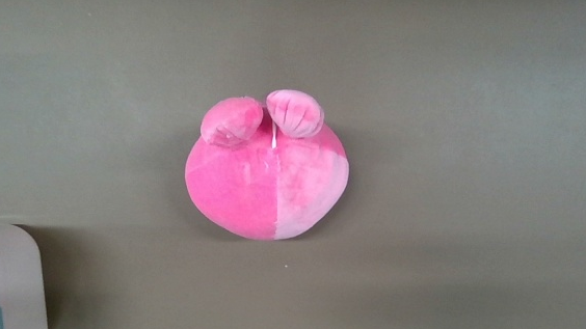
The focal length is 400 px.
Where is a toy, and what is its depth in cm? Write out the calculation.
Position in the image: (266, 168)
Edge pixels: (186, 179), (344, 154)
Size in pixels = sqrt((344 - 186)**2 + (179 - 154)**2) = 160 px
Actual size ~ 17.3 cm
Depth = focal length * actual size / size in pixels = 400 * 17.3 / 160 = 43.2 cm
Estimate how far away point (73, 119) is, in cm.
51.7
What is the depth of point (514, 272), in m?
0.552
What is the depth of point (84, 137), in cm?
52.1
